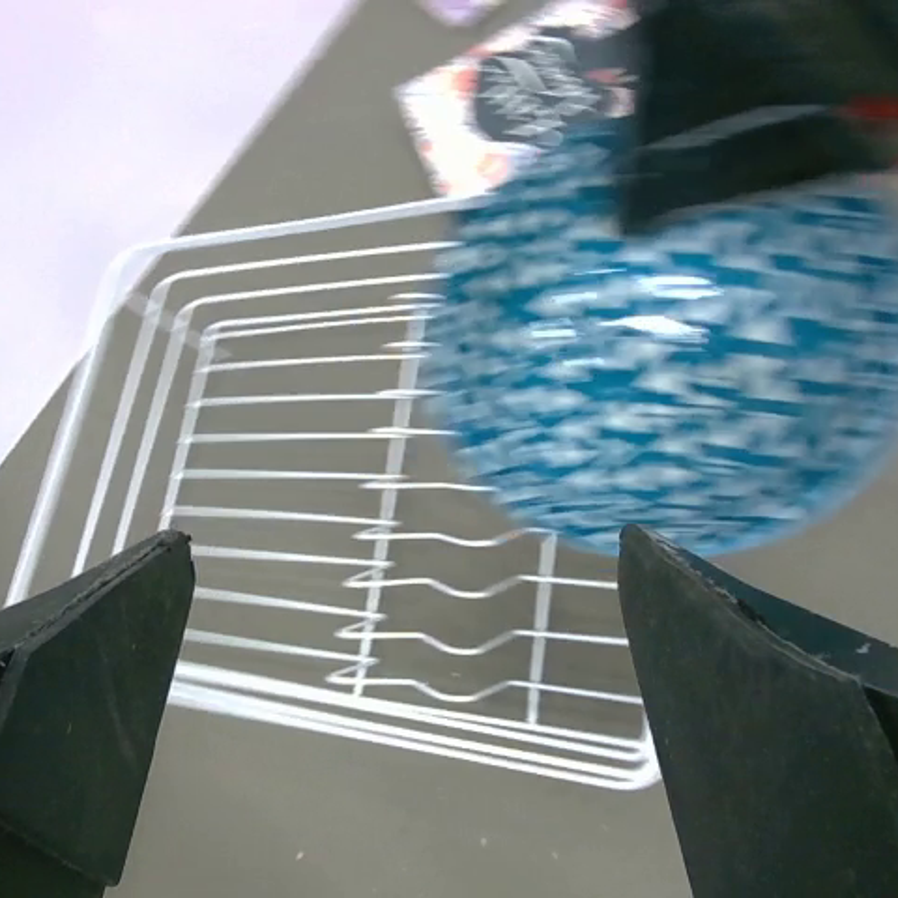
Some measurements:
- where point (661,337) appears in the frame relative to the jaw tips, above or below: Above.
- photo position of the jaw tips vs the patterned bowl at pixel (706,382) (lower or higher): Lower.
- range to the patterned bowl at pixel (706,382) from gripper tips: 4.8 in.
